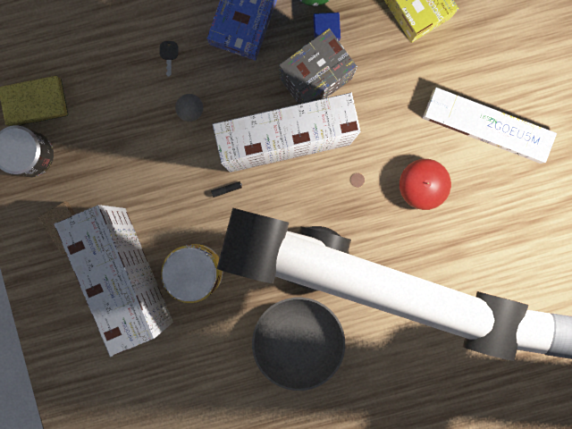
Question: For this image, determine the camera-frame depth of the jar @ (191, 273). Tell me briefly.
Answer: I'd estimate 189 cm.

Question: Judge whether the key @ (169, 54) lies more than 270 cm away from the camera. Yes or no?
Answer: no

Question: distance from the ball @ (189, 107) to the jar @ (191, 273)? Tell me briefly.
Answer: About 25 cm apart.

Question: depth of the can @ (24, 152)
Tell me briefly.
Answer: Maybe 192 cm.

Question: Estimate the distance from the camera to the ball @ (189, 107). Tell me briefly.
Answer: That's 201 cm.

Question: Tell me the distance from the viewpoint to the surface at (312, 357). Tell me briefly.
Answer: About 204 cm.

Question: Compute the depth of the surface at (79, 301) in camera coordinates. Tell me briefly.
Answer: Roughly 204 cm.

